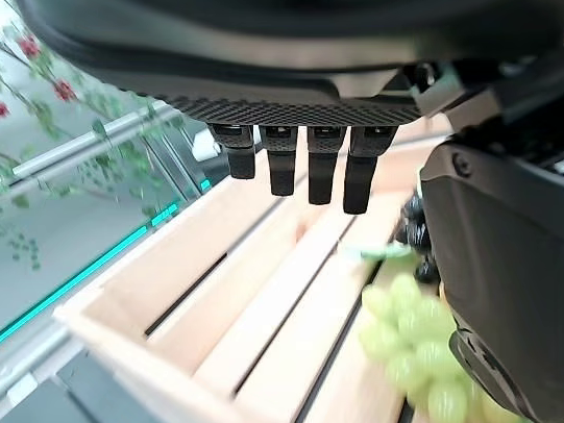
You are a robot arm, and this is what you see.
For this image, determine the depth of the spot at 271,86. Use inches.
around 2.4 in
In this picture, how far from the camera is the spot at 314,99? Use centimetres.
around 6.6 cm
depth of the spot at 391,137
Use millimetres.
around 104 mm
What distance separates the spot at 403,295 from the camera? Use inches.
around 7.7 in
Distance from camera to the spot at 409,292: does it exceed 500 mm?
no
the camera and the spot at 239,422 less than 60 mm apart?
no
